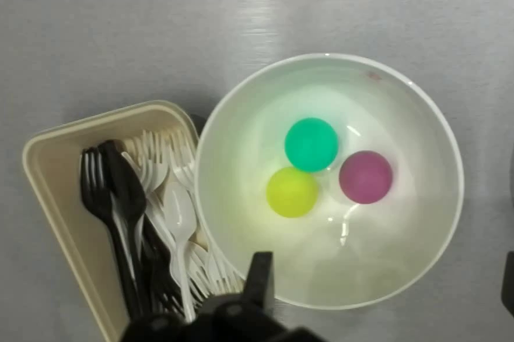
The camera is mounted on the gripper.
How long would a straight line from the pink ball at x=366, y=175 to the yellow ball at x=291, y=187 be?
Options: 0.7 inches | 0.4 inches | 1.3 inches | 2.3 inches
2.3 inches
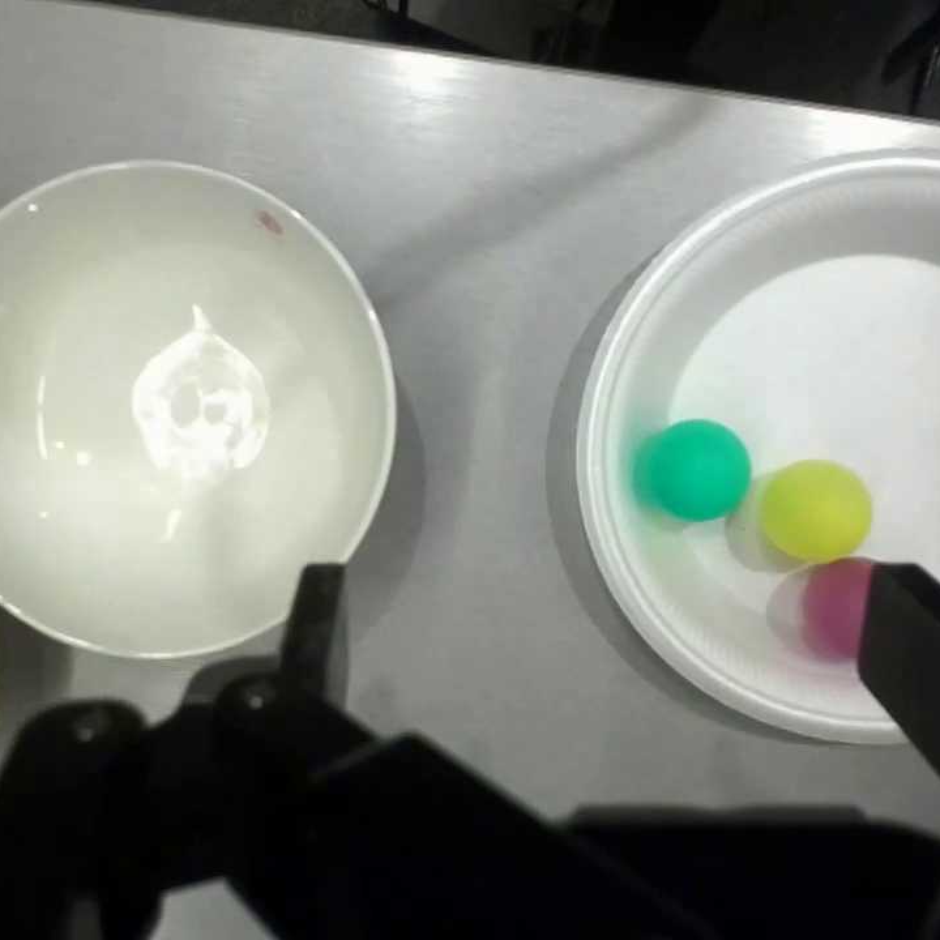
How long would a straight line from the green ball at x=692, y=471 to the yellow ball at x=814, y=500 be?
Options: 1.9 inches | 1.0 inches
1.9 inches
